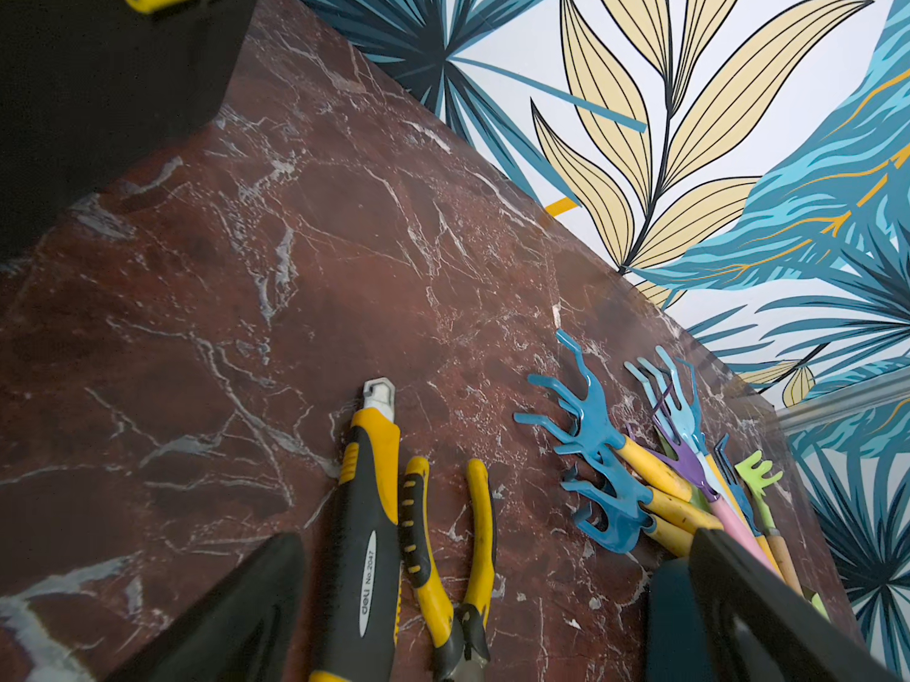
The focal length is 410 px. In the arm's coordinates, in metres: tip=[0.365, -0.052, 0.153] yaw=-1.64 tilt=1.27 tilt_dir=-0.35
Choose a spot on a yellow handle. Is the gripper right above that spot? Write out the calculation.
Yellow handle: pixel (645, 463)
Going straight down, the gripper lands at: (278, 607)
Error right in the picture ≈ 0.285 m
Error up in the picture ≈ 0.124 m
Picture right, in the arm's axes = (cos(yaw), sin(yaw)) = (cos(-1.64), sin(-1.64)) = (-0.069, -0.998)
Picture up, in the arm's axes = (-sin(yaw), cos(yaw)) = (0.998, -0.069)
Move = error right × picture right + error up × picture up = 0.285 × (-0.069, -0.998) + 0.124 × (0.998, -0.069) = (0.104, -0.293) m
New position = tip + move = (0.365, -0.052) + (0.104, -0.293) = (0.469, -0.345) m
Length of the move = √(0.104² + (-0.293)²) = 0.311 m
Lined up (within 0.02 m)? 0.311 ≥ 0.02, so no
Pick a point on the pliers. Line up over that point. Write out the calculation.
Pliers: pixel (455, 625)
Going straight down, the gripper lands at: (278, 607)
Error right in the picture ≈ 0.081 m
Error up in the picture ≈ -0.002 m
Picture right, in the arm's axes = (cos(yaw), sin(yaw)) = (cos(-1.64), sin(-1.64)) = (-0.069, -0.998)
Picture up, in the arm's axes = (-sin(yaw), cos(yaw)) = (0.998, -0.069)
Move = error right × picture right + error up × picture up = 0.081 × (-0.069, -0.998) + (-0.002) × (0.998, -0.069) = (-0.008, -0.081) m
New position = tip + move = (0.365, -0.052) + (-0.008, -0.081) = (0.357, -0.133) m
Length of the move = √((-0.008)² + (-0.081)²) = 0.081 m
Lined up before the move (within 0.02 m)? 0.081 ≥ 0.02, so no
